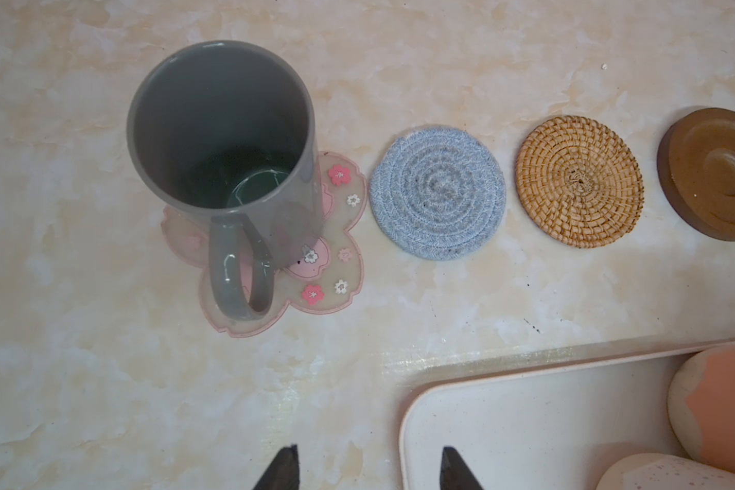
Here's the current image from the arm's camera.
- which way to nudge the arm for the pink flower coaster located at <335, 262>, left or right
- The pink flower coaster located at <335, 262>? left.
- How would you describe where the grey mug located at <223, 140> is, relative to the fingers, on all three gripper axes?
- Looks like 90 millimetres left, 57 millimetres up and 160 millimetres forward.
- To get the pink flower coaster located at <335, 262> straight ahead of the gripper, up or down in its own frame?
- In gripper coordinates, the vertical direction toward the pink flower coaster located at <335, 262> is down.
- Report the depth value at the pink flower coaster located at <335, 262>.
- 261 millimetres from the camera.
